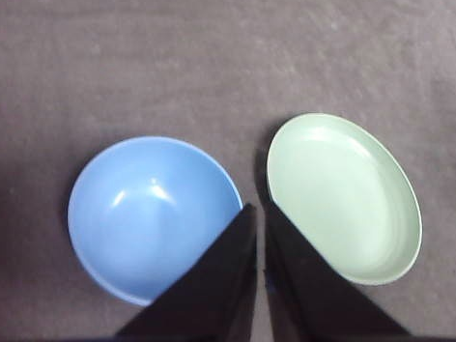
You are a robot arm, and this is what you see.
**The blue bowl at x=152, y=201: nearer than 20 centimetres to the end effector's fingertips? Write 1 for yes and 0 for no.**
0

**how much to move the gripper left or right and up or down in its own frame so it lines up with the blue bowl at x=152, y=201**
9.9 centimetres left / 14.3 centimetres down

